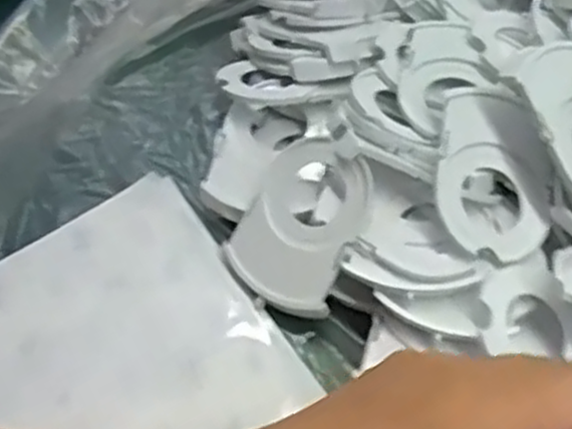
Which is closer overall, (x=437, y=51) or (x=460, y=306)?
(x=460, y=306)

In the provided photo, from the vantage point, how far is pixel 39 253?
379mm

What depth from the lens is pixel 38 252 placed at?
1.242 ft

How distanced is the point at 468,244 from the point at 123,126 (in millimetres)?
195

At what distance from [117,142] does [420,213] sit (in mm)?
168

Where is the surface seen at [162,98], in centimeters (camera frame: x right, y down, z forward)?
(-7.0, -6.6, 43.4)

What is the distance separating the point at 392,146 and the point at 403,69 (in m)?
0.051

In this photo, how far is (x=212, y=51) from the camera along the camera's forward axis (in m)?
0.452

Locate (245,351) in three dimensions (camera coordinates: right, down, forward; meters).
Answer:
(-0.018, 0.059, 0.348)

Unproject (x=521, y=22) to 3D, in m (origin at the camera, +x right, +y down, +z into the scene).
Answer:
(0.122, -0.099, 0.392)

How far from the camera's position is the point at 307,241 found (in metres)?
0.354

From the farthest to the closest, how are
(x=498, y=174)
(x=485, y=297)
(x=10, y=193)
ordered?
(x=10, y=193)
(x=498, y=174)
(x=485, y=297)

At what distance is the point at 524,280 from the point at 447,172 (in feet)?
0.180

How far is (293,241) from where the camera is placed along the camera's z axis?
0.357 meters

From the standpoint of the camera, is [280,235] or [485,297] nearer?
[485,297]

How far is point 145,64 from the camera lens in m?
0.442

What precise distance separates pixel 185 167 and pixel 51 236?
7.6cm

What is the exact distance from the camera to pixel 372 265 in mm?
341

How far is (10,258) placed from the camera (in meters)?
0.376

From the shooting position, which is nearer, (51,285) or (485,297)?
(485,297)

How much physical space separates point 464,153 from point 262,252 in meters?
0.101

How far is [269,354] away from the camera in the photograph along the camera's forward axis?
0.351 metres

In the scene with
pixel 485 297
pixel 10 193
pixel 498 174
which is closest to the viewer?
pixel 485 297
